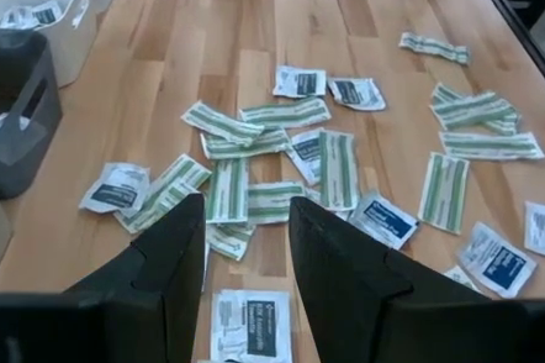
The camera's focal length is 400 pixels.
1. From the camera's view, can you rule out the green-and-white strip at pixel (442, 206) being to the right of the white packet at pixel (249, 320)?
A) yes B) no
B)
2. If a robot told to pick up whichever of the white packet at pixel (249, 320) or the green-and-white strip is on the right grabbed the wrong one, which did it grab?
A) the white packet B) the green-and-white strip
A)
